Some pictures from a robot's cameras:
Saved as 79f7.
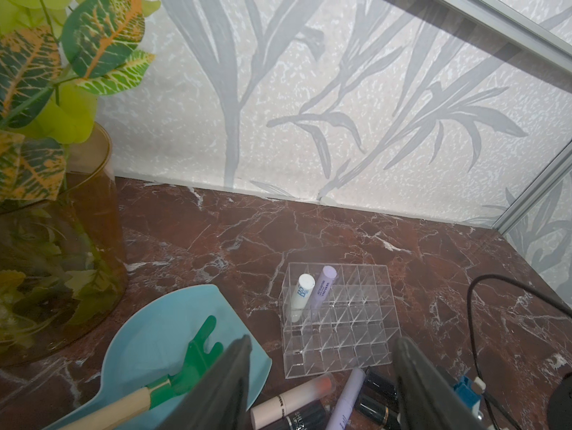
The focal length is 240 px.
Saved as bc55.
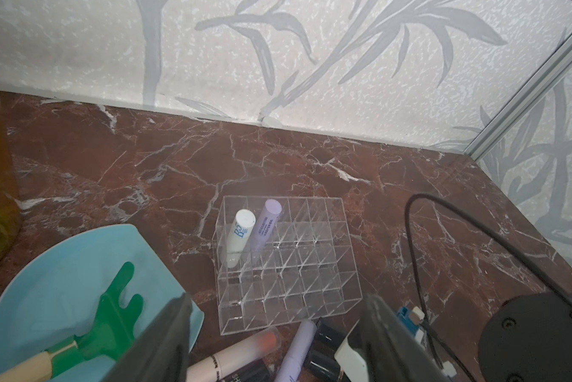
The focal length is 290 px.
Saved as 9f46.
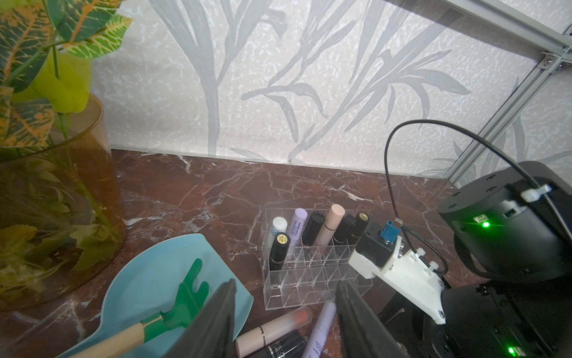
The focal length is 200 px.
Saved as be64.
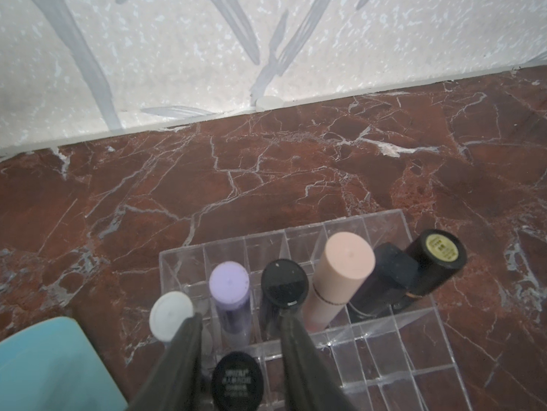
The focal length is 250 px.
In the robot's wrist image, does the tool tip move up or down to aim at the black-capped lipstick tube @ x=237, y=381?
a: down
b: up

a

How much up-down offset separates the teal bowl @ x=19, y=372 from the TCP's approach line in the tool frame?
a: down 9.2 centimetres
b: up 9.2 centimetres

a

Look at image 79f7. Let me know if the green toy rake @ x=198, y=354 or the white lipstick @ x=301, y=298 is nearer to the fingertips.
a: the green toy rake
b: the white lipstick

b

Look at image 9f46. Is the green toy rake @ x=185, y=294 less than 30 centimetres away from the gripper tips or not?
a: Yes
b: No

a

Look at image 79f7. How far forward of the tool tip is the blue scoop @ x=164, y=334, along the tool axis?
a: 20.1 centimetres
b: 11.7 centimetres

b

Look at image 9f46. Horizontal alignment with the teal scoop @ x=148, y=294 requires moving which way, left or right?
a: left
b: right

a

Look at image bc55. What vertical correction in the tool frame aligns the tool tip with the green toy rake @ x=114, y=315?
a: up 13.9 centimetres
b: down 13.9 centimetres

b

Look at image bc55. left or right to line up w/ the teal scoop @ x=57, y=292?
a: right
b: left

b

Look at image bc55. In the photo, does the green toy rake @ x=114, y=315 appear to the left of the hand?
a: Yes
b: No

a

